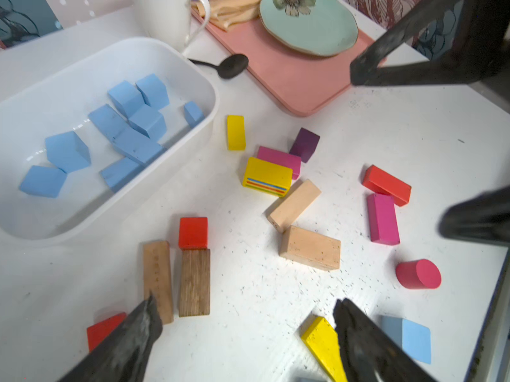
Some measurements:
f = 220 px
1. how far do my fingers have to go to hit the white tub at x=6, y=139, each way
The TCP reaches the white tub at x=6, y=139 after a tool-frame translation of 25.8 cm left, 2.6 cm up and 16.6 cm forward.
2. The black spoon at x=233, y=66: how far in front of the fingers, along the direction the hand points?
The along-axis distance from the fingertips to the black spoon at x=233, y=66 works out to 32.8 cm.
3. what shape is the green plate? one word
Round
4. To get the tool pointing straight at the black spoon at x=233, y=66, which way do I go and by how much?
Lining the jaws up with the black spoon at x=233, y=66 requires a translation of 1.8 cm left and 9.4 cm up.
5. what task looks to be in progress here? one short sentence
Blocks are being sorted by color, with the blue ones going into the white tub.
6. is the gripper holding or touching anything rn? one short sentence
It doesn't look like the gripper is holding anything.
